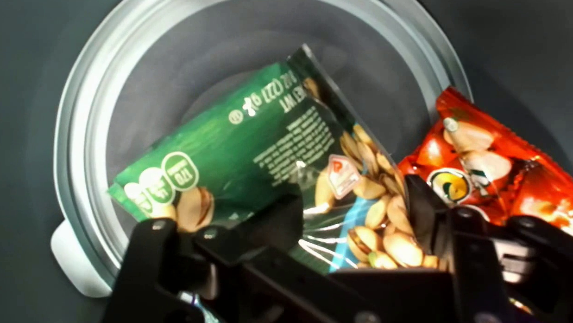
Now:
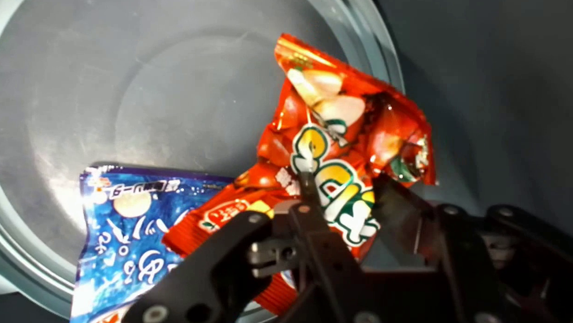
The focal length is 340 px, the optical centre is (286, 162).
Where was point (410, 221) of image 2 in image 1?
on the gripper
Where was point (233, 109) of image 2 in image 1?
hidden
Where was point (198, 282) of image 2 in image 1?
on the gripper
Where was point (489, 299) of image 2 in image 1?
on the gripper
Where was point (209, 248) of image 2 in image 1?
on the gripper
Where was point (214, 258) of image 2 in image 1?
on the gripper
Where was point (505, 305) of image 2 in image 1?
on the gripper
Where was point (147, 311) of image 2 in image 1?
on the gripper
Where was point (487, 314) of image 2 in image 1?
on the gripper
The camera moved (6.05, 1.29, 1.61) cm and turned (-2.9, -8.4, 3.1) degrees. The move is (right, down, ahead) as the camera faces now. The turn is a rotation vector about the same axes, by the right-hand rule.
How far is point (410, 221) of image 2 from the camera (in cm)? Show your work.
Same point in image 1: it moves with the camera, so can't triangulate
Estimated depth: about 12.1 cm
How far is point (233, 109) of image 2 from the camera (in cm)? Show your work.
Same point in image 1: hidden, so can't triangulate
Estimated depth: about 18.5 cm
